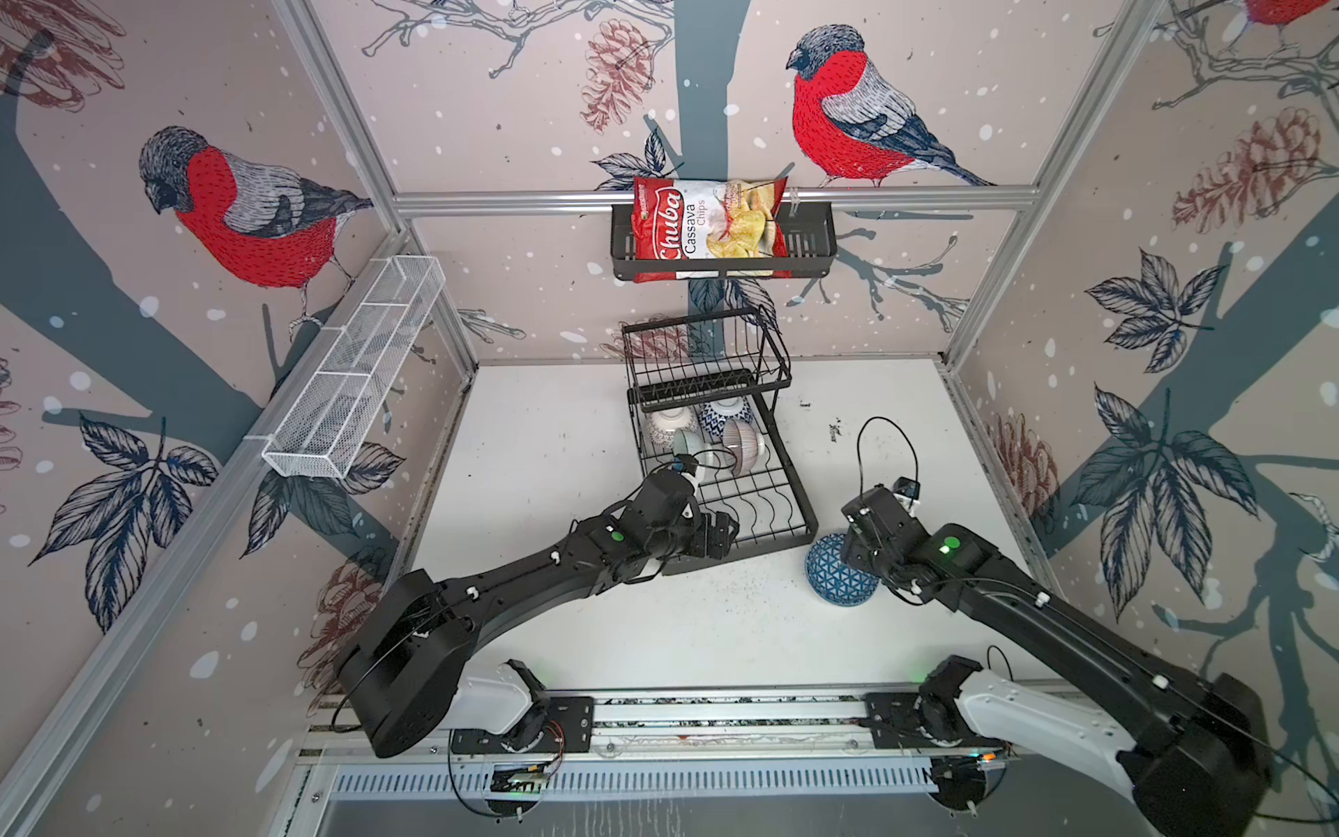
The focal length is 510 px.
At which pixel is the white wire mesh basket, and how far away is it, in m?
(319, 430), 0.713 m
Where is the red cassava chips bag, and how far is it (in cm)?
(673, 219), 89.0 cm
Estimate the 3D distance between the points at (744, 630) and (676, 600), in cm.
12.3
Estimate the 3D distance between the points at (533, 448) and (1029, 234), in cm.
108.2
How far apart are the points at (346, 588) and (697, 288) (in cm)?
86.5
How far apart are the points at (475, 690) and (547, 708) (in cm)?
18.9
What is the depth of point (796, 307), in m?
1.173
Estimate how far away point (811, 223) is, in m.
0.955
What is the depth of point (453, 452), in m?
1.078
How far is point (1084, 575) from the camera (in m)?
0.867
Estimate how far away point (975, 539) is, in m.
0.563
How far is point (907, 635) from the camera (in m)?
0.832
